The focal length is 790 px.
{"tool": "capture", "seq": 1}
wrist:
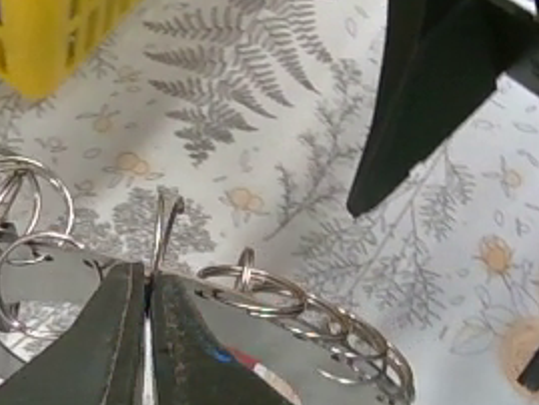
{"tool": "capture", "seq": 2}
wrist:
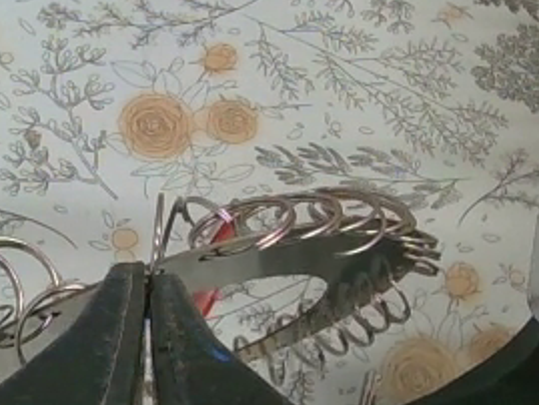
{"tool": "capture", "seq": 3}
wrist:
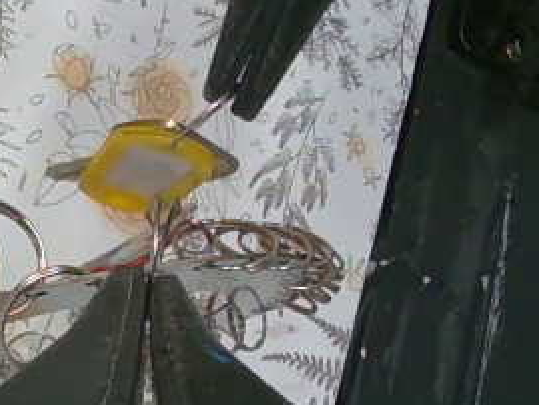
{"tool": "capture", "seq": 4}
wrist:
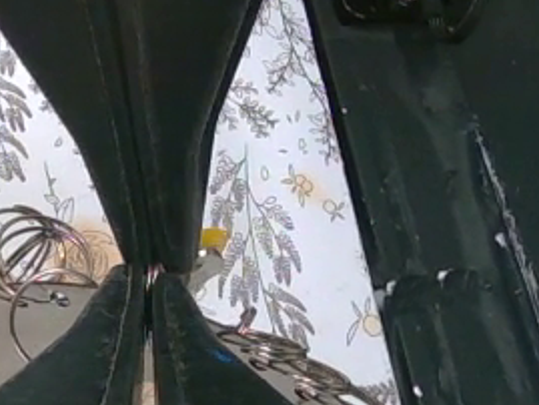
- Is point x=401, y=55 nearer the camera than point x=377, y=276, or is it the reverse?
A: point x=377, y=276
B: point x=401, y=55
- A
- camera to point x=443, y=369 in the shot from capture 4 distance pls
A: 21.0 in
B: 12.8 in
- B
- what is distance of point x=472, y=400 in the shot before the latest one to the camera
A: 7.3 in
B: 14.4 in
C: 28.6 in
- B
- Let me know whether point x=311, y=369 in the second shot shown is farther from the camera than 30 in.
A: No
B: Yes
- A
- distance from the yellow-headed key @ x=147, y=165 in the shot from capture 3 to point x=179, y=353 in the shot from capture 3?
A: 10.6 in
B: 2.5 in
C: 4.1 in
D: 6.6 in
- B
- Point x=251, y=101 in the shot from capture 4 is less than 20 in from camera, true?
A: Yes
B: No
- A
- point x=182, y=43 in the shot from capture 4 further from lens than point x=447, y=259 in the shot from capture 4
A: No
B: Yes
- A
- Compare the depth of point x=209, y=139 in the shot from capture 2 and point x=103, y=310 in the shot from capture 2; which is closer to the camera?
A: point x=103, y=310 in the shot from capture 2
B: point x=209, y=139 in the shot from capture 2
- A
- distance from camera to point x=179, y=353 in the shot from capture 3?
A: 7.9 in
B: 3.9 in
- B
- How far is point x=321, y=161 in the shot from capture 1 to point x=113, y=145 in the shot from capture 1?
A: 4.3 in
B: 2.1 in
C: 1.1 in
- A
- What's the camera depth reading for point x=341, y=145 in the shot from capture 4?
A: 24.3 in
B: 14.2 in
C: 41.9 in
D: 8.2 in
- B
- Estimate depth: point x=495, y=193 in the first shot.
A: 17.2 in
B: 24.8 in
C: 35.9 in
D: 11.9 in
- A
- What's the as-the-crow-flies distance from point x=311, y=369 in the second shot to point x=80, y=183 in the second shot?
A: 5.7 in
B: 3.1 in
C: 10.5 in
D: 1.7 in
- A
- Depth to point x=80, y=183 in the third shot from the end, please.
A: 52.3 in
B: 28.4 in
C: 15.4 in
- C
